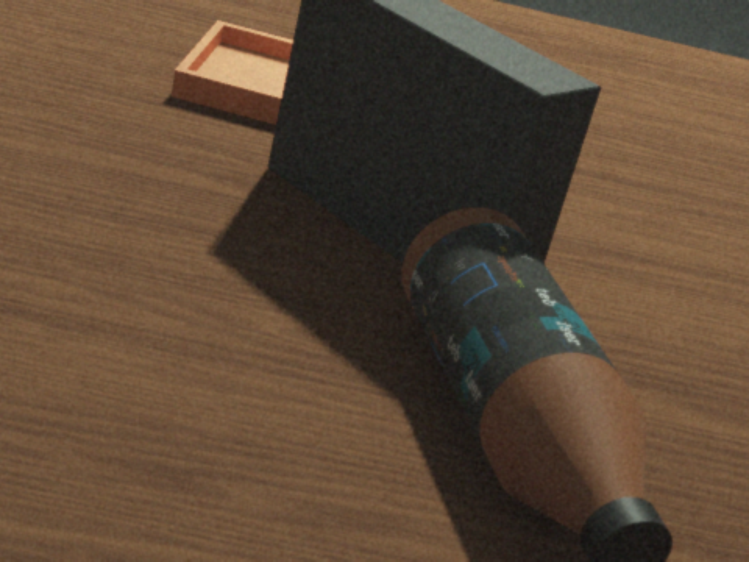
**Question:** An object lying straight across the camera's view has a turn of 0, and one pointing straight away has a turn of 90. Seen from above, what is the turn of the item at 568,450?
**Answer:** about 75 deg

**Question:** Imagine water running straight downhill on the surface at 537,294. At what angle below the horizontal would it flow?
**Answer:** about 1 deg

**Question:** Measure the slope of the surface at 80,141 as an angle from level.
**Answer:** about 0 deg

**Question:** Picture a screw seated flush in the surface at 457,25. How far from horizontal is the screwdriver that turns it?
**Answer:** about 90 deg

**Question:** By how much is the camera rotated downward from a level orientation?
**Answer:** about 29 deg

